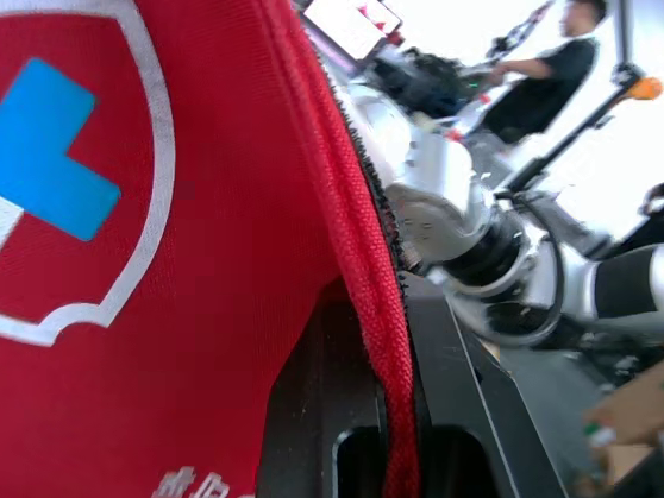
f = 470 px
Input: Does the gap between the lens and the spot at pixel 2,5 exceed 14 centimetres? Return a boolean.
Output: false
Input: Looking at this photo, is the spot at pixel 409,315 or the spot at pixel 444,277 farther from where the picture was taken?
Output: spot at pixel 444,277
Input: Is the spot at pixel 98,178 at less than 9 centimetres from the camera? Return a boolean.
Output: false
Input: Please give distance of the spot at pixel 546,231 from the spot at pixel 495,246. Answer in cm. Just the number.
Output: 6.1
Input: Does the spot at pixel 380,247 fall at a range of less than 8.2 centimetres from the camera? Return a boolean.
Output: true
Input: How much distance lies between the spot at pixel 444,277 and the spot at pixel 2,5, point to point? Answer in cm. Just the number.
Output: 27.9
